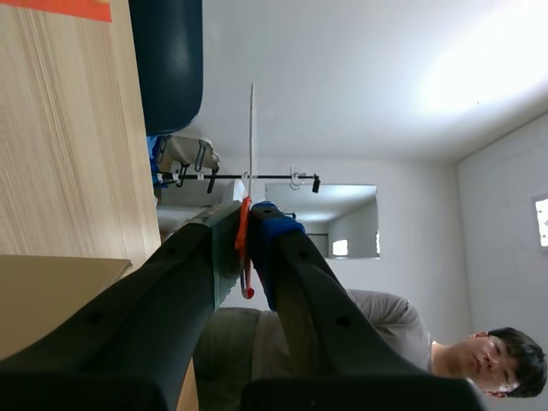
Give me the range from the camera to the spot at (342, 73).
1.459 metres or so.
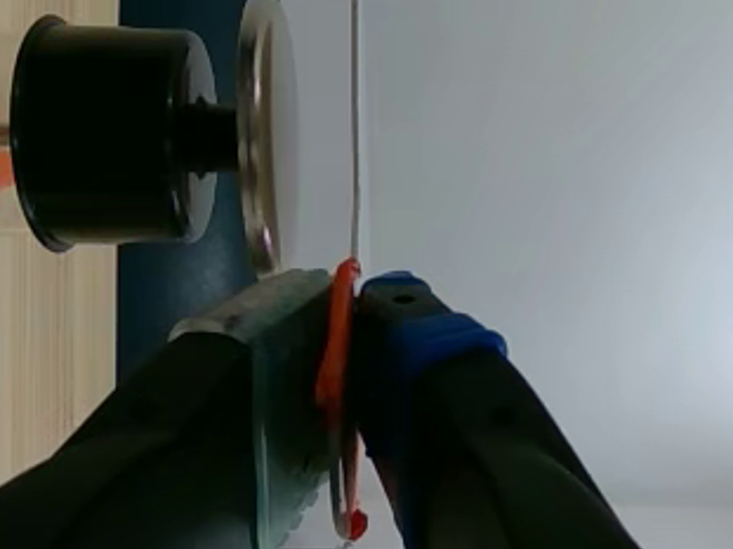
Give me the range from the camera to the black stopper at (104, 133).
0.141 metres or so.
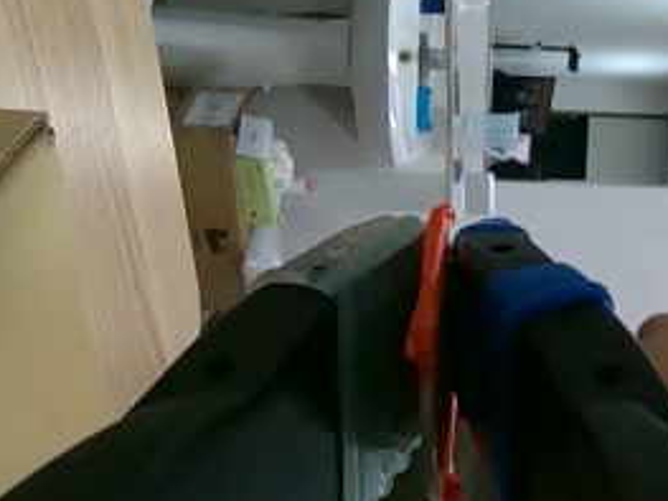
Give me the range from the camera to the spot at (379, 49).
2.130 metres or so.
